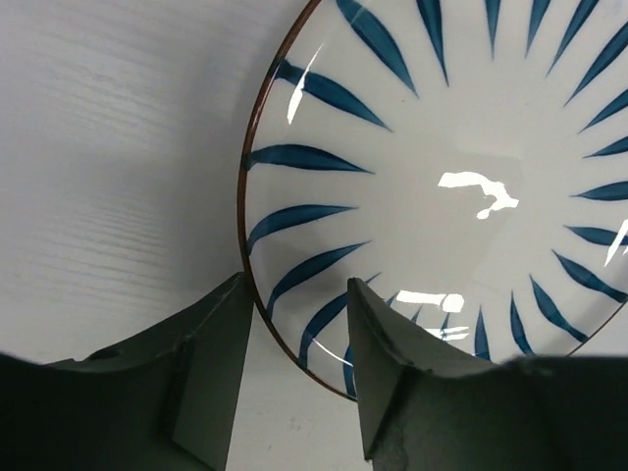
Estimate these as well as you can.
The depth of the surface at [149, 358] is 6.9 centimetres.
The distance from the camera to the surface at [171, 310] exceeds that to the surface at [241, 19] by 3.0 centimetres.
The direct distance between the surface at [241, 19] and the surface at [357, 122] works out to 5.0 centimetres.
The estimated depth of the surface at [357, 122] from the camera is 13.6 centimetres.
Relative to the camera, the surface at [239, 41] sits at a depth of 12.3 centimetres.
